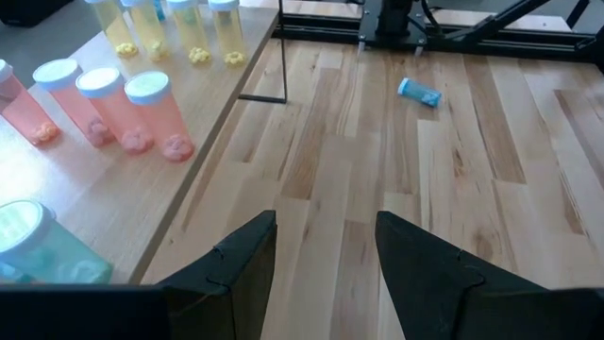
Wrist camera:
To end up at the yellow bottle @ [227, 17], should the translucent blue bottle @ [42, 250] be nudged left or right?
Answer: right
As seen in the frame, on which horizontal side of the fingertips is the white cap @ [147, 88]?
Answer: left
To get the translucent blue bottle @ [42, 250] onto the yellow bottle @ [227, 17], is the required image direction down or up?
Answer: up
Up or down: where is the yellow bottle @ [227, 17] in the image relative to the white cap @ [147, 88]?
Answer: up
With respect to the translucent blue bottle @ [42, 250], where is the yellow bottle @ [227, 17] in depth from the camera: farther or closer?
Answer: farther
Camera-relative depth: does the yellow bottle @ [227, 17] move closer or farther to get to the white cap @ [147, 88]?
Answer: closer
